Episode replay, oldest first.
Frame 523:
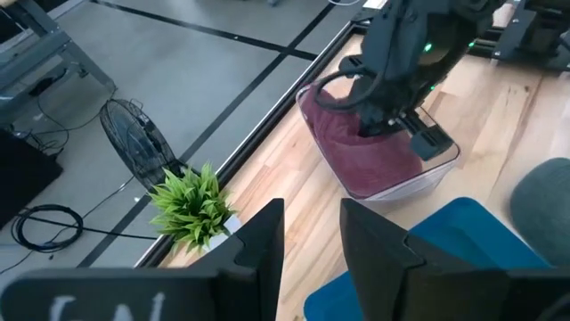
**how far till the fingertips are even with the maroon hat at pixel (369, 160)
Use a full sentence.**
Depth-wise, along the approach, the maroon hat at pixel (369, 160) lies in front of the fingers by 27.6 cm.

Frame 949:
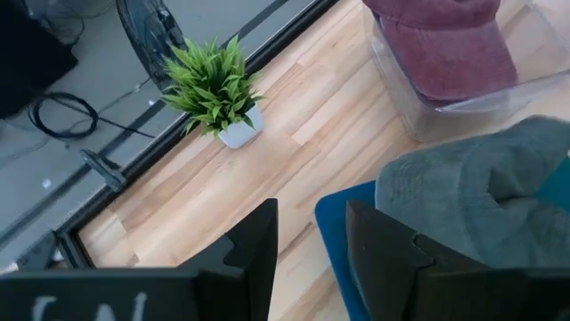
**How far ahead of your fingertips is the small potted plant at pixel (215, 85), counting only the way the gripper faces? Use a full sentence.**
The approach depth from the fingertips to the small potted plant at pixel (215, 85) is about 25.0 cm.

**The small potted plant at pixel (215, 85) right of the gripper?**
no

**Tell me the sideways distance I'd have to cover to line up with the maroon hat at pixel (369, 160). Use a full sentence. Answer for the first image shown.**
The side-to-side move that centers the gripper on the maroon hat at pixel (369, 160) is 10.2 cm to the right.

